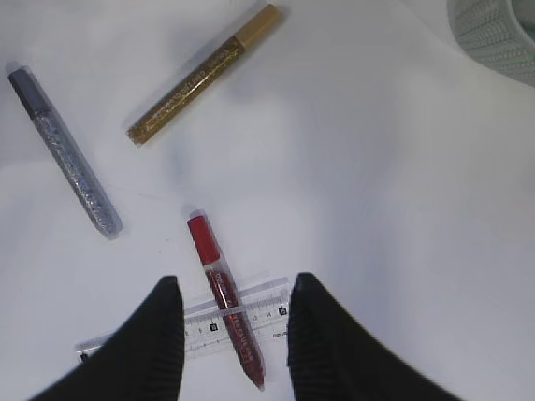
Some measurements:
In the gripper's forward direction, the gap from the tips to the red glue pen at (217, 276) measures 16.8 centimeters.
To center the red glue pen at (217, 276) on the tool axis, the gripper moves 0.8 centimeters to the left and 11.3 centimeters down.
